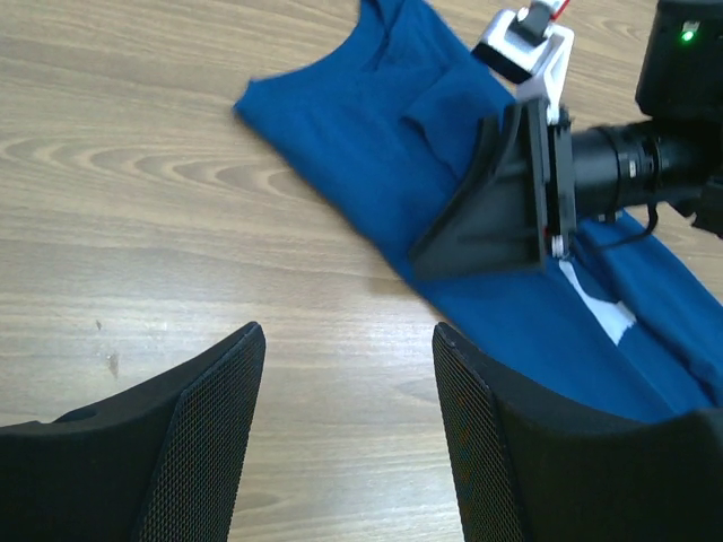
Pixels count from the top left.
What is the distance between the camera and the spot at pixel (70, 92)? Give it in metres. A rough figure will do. 0.29m
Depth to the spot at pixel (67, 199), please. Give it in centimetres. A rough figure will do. 27cm
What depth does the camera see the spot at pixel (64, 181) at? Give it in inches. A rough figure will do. 11in
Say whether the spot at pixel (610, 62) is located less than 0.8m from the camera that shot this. Yes
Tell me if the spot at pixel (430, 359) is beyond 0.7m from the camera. No
